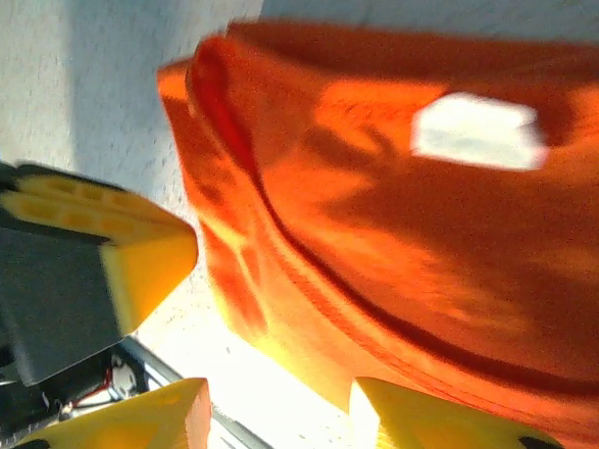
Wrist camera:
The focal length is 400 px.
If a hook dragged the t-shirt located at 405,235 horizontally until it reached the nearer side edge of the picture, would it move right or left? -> right
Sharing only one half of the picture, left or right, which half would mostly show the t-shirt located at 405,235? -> right
